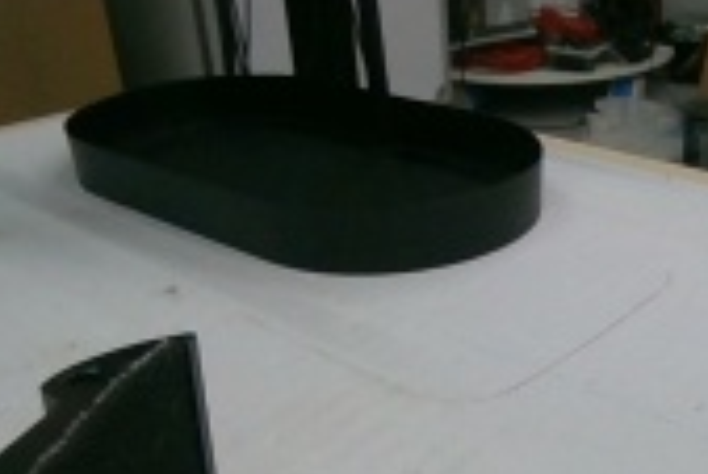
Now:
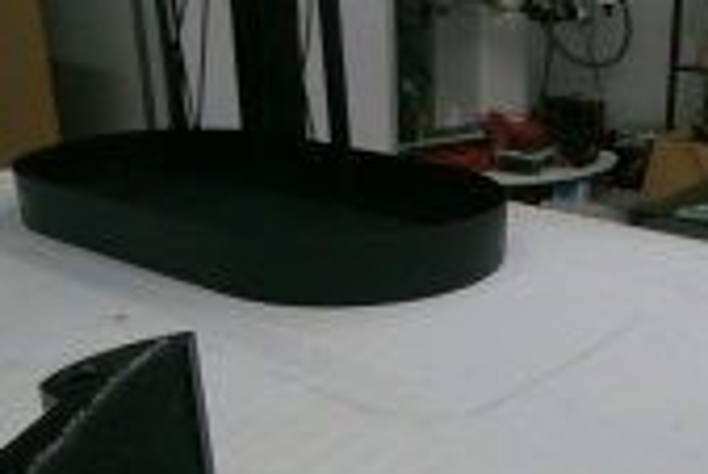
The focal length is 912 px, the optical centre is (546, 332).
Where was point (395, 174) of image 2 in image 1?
[433, 123]
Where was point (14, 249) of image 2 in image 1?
[72, 213]
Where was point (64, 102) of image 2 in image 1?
[118, 18]
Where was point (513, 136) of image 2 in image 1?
[565, 32]
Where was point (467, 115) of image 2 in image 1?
[519, 10]
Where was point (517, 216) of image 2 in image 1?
[556, 160]
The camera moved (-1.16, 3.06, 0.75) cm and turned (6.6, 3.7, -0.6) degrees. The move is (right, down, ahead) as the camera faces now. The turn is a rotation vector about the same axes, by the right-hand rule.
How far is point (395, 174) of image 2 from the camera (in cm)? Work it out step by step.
In image 1: (433, 123)
Lens distortion: small
Corrected for the turn = (433, 123) rotated by (-6.6, -3.7, 0.6) degrees = (377, 228)
Shift in y = 228 - 174 = 54 px
Pixels from centre = 228 - 332 = -104 px
Depth = (focal length * move down - pixels from centre * move ahead) / shift = (912 * 3.06 - (-104) * 0.75) / 54 = (2790.72 - (-78)) / 54 = 2868.72 / 54 = 53.1 cm
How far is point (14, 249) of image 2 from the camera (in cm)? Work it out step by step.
In image 1: (72, 213)
Lens distortion: small
Corrected for the turn = (72, 213) rotated by (-6.6, -3.7, 0.6) degrees = (0, 311)
Shift in y = 311 - 249 = 62 px
Pixels from centre = 311 - 332 = -21 px
Depth = (focal length * move down - pixels from centre * move ahead) / shift = (912 * 3.06 - (-21) * 0.75) / 62 = (2790.72 - (-15.75)) / 62 = 2806.47 / 62 = 45.3 cm
